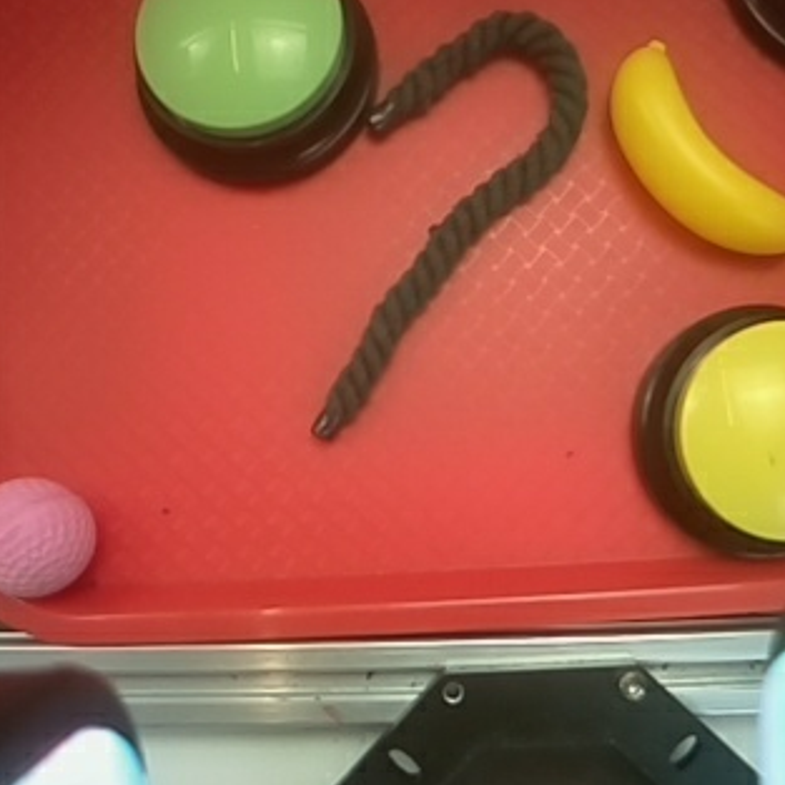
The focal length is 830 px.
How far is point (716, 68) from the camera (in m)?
0.303
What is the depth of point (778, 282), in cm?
30.3
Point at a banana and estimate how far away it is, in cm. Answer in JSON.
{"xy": [698, 154], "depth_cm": 28.3}
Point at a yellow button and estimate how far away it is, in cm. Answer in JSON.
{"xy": [778, 430], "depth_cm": 27.2}
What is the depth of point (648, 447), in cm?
29.1
